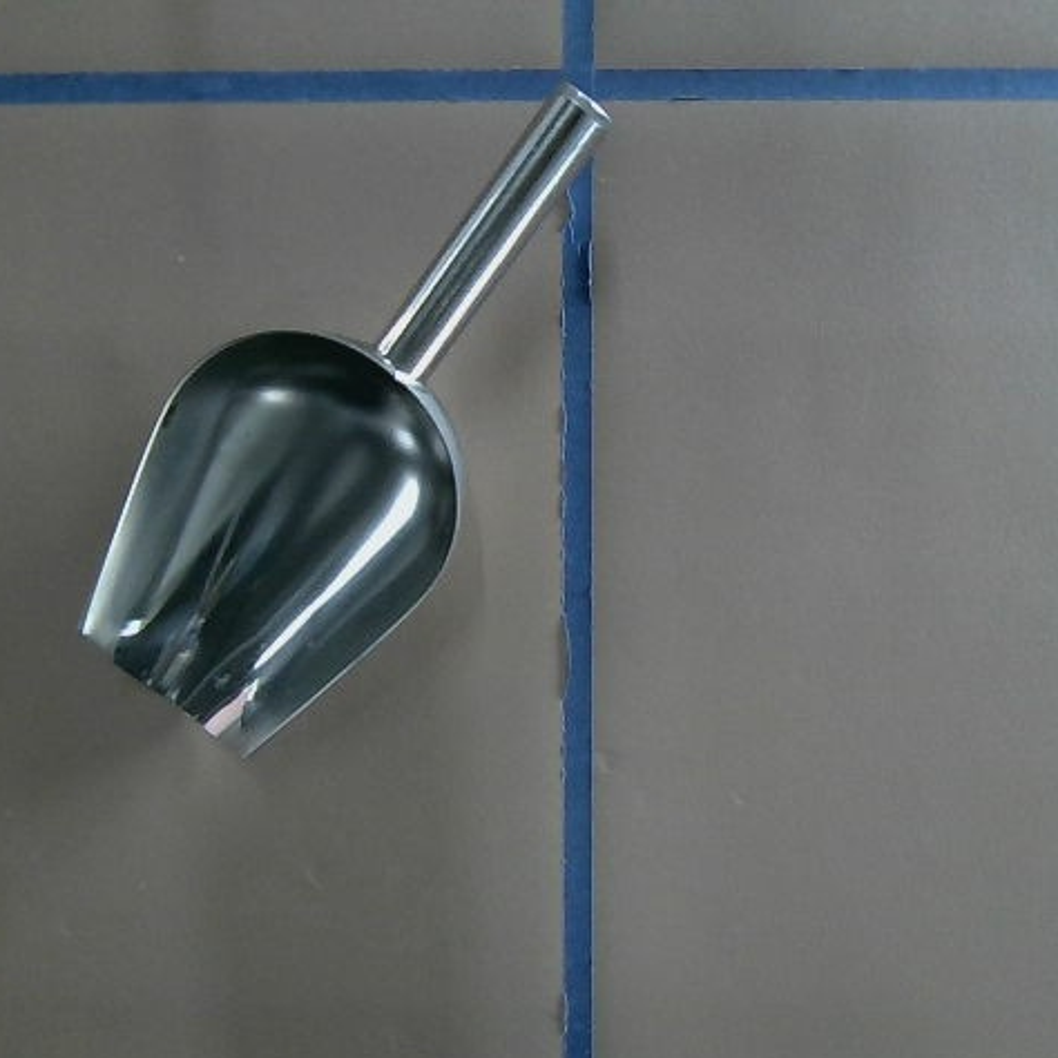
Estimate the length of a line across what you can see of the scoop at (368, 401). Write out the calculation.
True span ≈ 23.3 cm
Edges: (153, 689), (592, 103)
Span in pixels = √((592 − 153)² + (689 − 103)²) = 732 px
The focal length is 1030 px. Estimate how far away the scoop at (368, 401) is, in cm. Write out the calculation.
Distance = focal length × true span ÷ span in pixels = 1030 × 23.3 ÷ 732 = 32.8 cm
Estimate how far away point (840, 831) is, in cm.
36.4
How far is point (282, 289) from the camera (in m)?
0.348
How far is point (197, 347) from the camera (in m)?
0.350
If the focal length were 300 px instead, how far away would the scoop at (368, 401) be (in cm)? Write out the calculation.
Distance = focal length × true span ÷ span in pixels = 300 × 23.3 ÷ 732 = 9.5 cm
